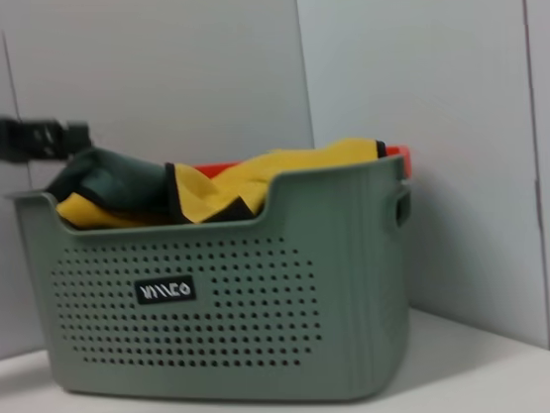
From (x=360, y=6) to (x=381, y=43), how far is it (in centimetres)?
5.9

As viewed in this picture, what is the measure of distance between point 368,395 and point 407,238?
259 mm

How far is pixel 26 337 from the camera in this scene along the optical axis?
71.3cm

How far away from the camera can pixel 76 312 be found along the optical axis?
21.61 inches

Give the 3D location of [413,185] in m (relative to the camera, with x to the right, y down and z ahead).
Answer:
(0.163, -0.024, 0.700)

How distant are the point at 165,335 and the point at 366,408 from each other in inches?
7.01

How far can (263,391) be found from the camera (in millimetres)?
506

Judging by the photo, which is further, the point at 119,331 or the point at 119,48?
the point at 119,48

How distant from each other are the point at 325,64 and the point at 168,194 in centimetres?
35.7

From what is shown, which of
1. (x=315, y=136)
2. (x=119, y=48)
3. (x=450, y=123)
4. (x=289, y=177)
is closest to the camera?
(x=289, y=177)

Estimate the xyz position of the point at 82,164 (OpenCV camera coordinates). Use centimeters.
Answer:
(-17.1, -3.7, 54.2)

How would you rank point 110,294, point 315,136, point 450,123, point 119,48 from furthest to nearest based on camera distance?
point 315,136, point 119,48, point 450,123, point 110,294

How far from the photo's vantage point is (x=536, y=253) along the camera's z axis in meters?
0.560

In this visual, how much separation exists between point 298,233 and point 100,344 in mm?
218

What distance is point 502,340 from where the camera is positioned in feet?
1.993

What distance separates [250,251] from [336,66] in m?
0.400

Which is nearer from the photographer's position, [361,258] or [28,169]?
[361,258]

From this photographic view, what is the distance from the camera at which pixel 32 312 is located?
71.5 cm

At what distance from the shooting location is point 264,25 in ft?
2.713

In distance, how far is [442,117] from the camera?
637mm

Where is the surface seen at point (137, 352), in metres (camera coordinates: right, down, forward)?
(-0.121, 0.128, 0.535)

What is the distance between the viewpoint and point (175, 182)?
573mm

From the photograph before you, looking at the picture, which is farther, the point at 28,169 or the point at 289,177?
the point at 28,169
